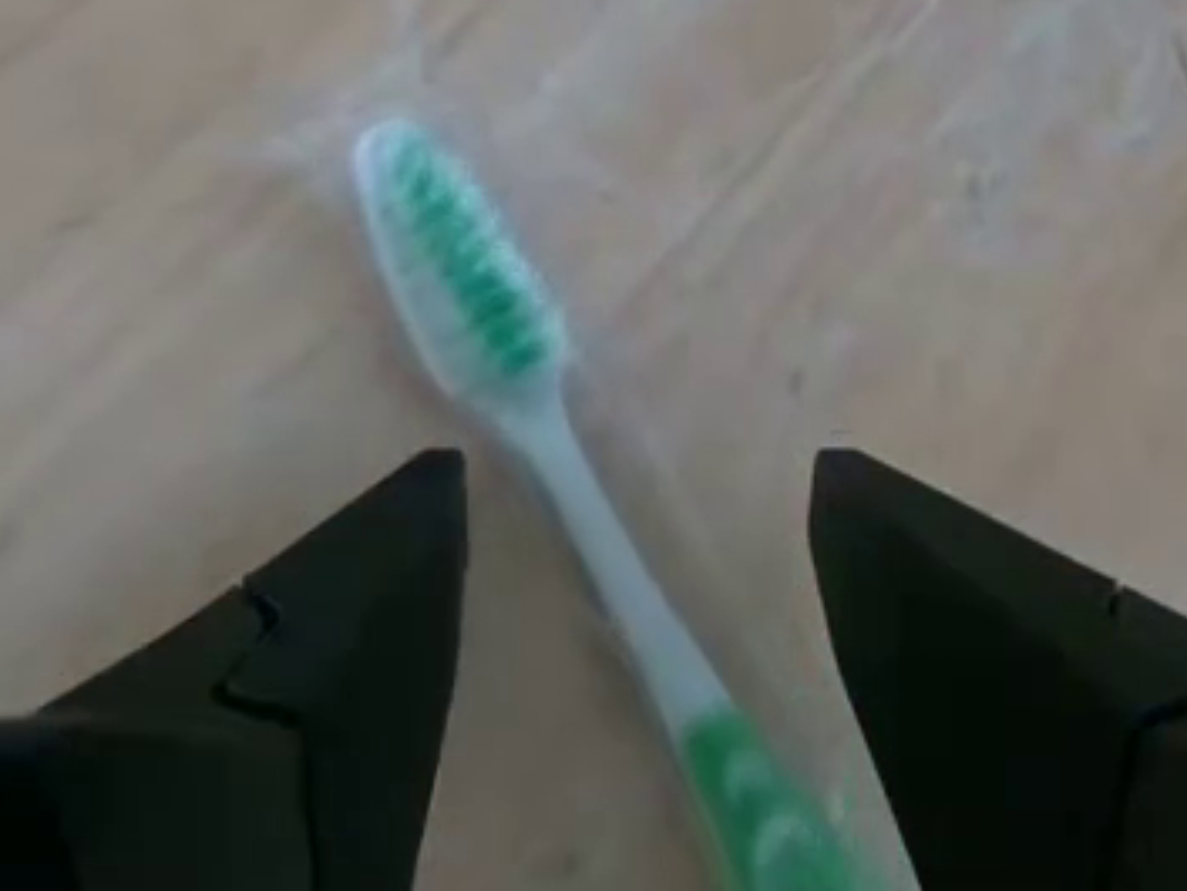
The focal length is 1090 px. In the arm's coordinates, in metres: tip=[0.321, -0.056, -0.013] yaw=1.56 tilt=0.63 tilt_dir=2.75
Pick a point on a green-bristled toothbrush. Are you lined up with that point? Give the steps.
Green-bristled toothbrush: at (469, 321)
Where the gripper would land if lowered vertically: (631, 486)
Offset right in the image ≈ -0.018 m
Offset up in the image ≈ 0.015 m
Image right, in the arm's axes = (cos(yaw), sin(yaw)) = (cos(1.56), sin(1.56)) = (0.011, 1.000)
Image up, in the arm's axes = (-sin(yaw), cos(yaw)) = (-1.000, 0.011)
Move = offset right * image right + offset up * image up = -0.018 * (0.011, 1.000) + 0.015 * (-1.000, 0.011) = (-0.015, -0.018) m
Goal = tip + move = (0.321, -0.056) + (-0.015, -0.018) = (0.306, -0.074) m
Length of the move = sqrt((-0.015)^2 + (-0.018)^2) = 0.023 m
Lined up (within 0.02 m)? 0.023 >= 0.02, so no
